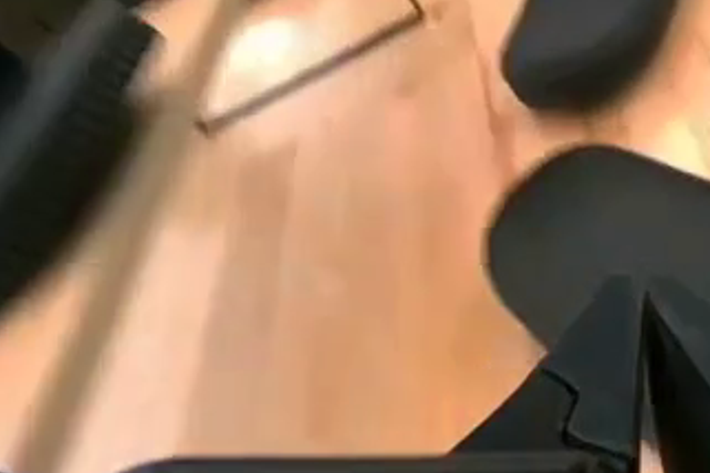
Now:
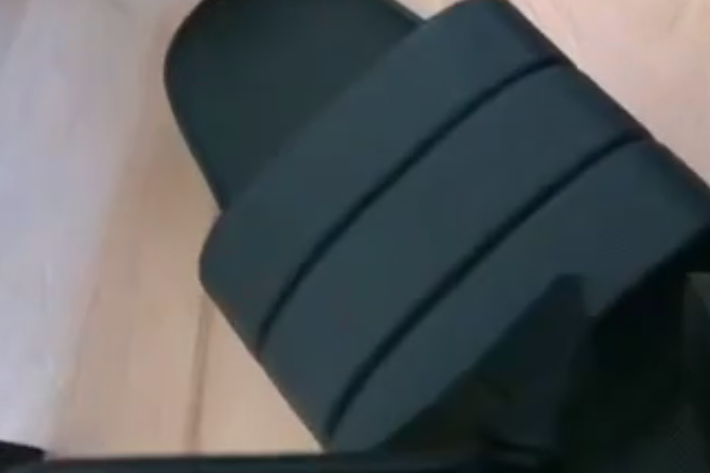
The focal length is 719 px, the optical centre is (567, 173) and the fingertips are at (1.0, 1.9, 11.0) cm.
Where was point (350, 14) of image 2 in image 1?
[664, 191]
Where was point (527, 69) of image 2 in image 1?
out of view
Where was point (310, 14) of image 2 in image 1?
[621, 195]
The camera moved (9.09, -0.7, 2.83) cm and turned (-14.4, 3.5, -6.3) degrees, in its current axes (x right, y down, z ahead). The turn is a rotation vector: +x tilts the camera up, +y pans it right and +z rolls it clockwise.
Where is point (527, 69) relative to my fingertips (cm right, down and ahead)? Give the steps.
Same point in image 1: out of view, so can't triangulate
Depth ~ 14.7 cm
Right of the camera = (x - centre x) * depth / focal length = (527 - 567) * 14.7 / 719 = -0.8 cm
Down from the camera = (y - centre y) * depth / focal length = (69 - 173) * 14.7 / 719 = -2.1 cm
From the fingertips = (right, down, depth) - fingertips = (-0.8, -2.1, 14.7) - (1.0, 1.9, 11.0) = (-1.8, -4.0, 3.7) cm
Between the fingers? no
